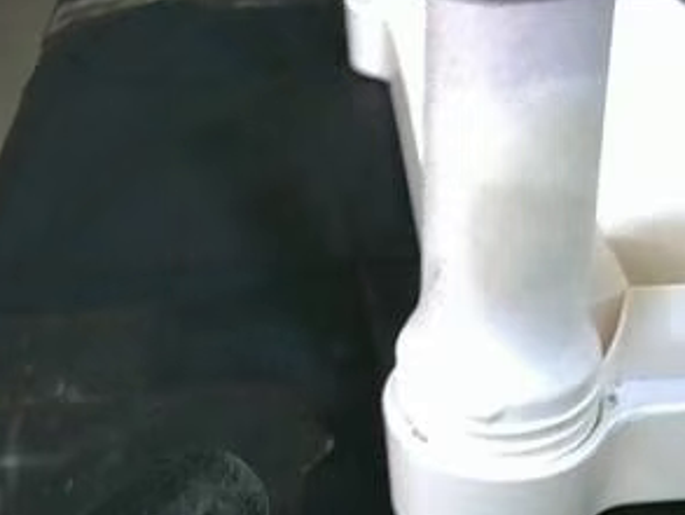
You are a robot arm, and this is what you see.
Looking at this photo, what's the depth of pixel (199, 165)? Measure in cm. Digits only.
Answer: 44.4
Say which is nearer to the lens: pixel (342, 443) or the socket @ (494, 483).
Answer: socket @ (494, 483)
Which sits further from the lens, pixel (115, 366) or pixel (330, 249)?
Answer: pixel (330, 249)
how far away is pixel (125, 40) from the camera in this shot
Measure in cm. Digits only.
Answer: 57.8
